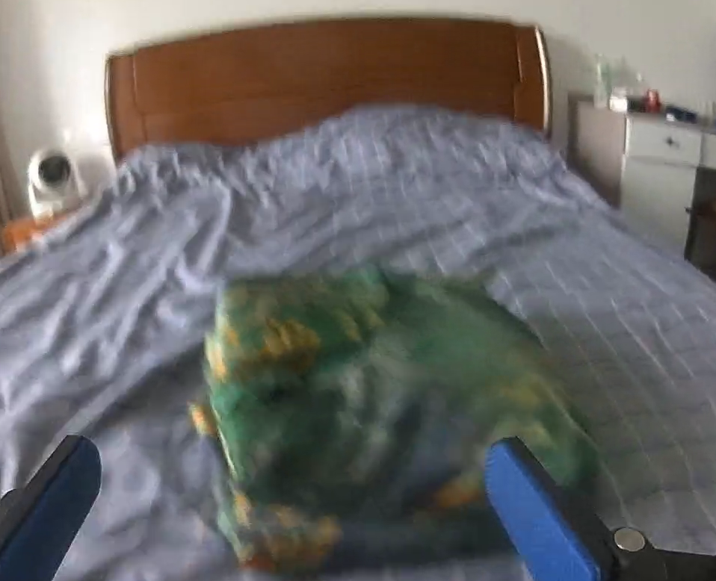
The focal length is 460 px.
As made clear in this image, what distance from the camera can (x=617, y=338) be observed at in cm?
43.6

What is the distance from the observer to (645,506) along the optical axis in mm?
237

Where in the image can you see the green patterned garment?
(390, 411)

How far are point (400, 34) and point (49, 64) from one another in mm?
1682

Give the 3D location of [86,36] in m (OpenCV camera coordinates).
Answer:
(-1.226, -1.237, 1.669)

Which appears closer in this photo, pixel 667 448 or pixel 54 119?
pixel 667 448

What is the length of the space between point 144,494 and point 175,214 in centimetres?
80.2

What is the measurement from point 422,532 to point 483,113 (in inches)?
67.59

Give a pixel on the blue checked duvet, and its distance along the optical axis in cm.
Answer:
(69, 337), 47.0 cm

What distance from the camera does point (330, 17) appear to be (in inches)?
60.96

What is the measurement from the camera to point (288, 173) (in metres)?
1.33

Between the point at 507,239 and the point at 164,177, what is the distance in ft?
3.41

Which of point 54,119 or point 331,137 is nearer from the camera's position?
point 331,137

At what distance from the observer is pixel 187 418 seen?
0.37 metres

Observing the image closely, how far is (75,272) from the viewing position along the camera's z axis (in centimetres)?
66.9

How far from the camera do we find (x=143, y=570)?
0.23m

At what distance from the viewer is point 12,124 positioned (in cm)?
184.5

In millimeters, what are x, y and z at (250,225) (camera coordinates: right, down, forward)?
(-206, -127, 872)

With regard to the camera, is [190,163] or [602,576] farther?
[190,163]
